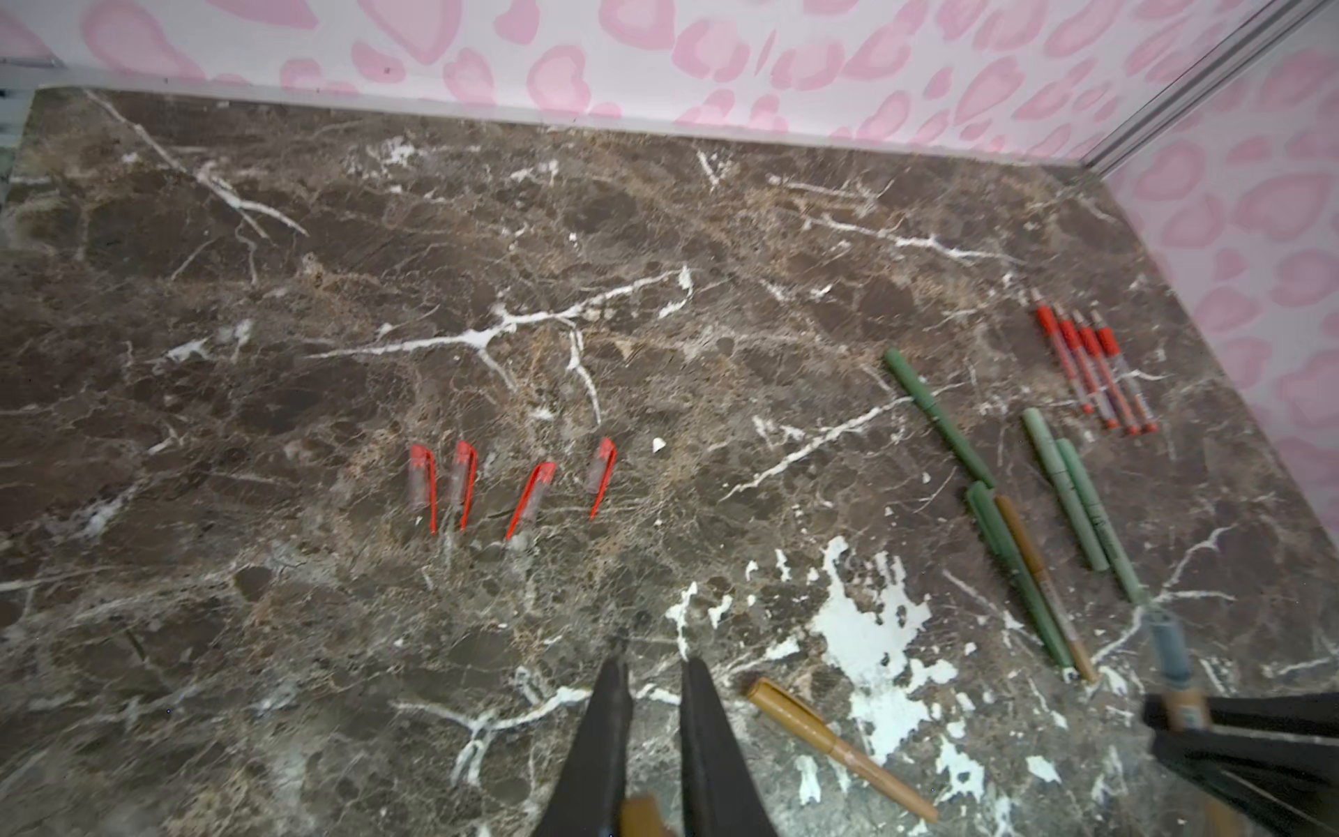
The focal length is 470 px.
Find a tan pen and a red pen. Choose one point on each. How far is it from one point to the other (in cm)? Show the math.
Tan pen: pixel (1001, 501), depth ≈ 38.8 cm
Red pen: pixel (1043, 309), depth ≈ 50.1 cm
Difference in the image plane ≈ 21.6 cm
Depth difference = 50.1 − 38.8 = 11.3 cm
Total distance = √(difference in the image plane² + depth difference²) = √(21.6² + 11.3²) = 24.4 cm
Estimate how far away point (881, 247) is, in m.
0.478
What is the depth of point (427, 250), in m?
0.341
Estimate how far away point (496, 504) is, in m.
0.292
